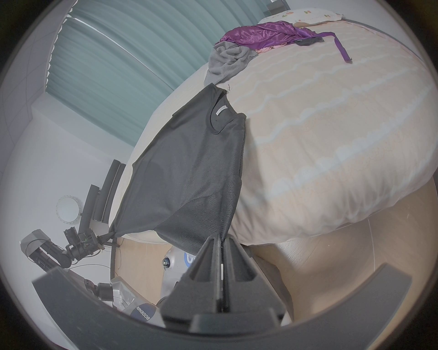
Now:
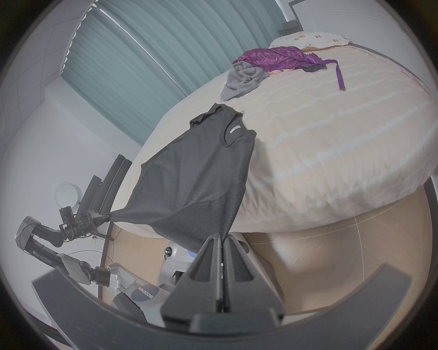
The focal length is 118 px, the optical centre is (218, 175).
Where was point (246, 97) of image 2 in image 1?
[233, 80]
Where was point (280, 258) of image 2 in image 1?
[286, 259]
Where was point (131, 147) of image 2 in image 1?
[124, 151]
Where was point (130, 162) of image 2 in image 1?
[124, 165]
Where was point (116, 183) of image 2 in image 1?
[114, 189]
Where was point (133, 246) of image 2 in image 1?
[137, 251]
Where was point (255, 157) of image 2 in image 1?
[246, 156]
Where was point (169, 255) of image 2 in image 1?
[167, 266]
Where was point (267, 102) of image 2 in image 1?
[258, 82]
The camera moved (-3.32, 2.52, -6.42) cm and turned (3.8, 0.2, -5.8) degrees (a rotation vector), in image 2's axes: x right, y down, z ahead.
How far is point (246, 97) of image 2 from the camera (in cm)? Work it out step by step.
Same point in image 1: (233, 80)
Lens distortion: too large to triangulate
Depth by eye ~ 39.4 cm
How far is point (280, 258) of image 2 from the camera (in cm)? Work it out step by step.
Same point in image 1: (286, 259)
Lens distortion: too large to triangulate
Depth by eye ~ 40.7 cm
